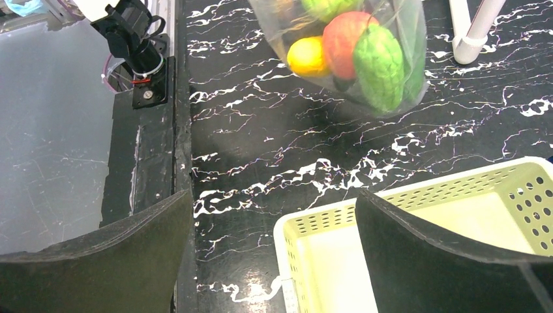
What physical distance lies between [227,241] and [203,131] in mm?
198

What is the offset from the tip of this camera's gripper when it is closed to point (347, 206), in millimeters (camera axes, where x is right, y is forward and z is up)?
(79, 160, -32)

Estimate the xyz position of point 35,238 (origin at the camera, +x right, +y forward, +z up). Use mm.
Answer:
(-387, 449, -128)

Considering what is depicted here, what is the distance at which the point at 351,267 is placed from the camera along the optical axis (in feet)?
1.15

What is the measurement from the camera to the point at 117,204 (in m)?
0.45

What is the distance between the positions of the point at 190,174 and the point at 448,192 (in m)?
0.36

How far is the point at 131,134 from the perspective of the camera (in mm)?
513

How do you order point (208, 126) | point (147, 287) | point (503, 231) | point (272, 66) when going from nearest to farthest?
point (147, 287) < point (503, 231) < point (208, 126) < point (272, 66)

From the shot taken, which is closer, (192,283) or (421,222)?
(421,222)

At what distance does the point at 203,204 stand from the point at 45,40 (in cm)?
66.8

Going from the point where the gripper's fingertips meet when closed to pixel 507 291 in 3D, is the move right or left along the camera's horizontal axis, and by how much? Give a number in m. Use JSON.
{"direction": "right", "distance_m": 0.045}

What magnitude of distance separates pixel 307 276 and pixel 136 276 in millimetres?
296

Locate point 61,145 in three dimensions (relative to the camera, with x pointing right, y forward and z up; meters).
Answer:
(-0.410, 0.533, 0.026)

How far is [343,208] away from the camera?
31.0 cm

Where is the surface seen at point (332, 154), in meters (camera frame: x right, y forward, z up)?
(0.083, 0.426, 0.007)

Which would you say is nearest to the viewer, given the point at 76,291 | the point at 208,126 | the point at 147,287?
the point at 76,291

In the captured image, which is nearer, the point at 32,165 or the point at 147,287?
the point at 147,287

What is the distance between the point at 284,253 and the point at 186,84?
401 millimetres

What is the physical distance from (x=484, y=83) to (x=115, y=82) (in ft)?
2.23

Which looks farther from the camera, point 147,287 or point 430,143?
point 430,143

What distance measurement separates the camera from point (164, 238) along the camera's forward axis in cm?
11.1

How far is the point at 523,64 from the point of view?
17.33 inches

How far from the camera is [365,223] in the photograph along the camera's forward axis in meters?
0.13

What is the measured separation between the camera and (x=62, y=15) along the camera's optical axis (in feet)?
2.37

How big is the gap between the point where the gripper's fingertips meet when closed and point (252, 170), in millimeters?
291

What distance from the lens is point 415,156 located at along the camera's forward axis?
40.3 centimetres

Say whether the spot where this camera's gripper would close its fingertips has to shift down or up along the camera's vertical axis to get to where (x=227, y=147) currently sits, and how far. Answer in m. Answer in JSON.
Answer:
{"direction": "up", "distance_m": 0.039}
